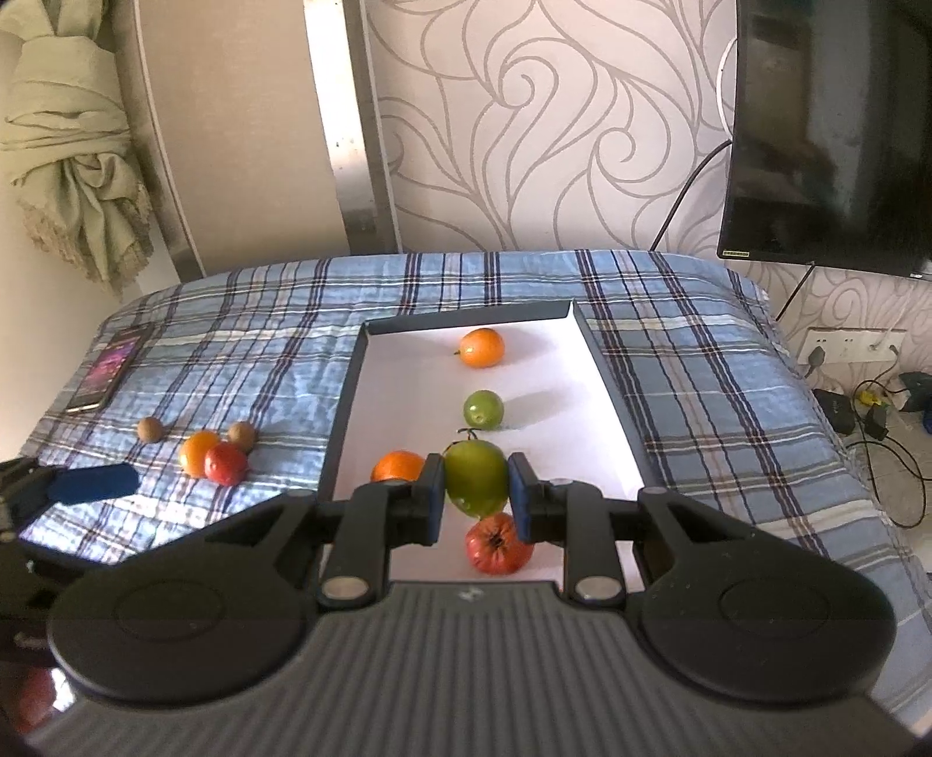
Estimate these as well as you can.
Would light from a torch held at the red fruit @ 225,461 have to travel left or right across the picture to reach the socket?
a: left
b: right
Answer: b
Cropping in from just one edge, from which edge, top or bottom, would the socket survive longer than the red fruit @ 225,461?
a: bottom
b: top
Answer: a
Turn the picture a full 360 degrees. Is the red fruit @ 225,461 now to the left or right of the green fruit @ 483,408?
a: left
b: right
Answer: a
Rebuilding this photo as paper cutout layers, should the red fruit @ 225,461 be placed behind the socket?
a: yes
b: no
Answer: b
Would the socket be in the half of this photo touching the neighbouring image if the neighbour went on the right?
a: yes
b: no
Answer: a
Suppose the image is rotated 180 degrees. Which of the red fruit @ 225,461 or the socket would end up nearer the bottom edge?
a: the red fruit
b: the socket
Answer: b
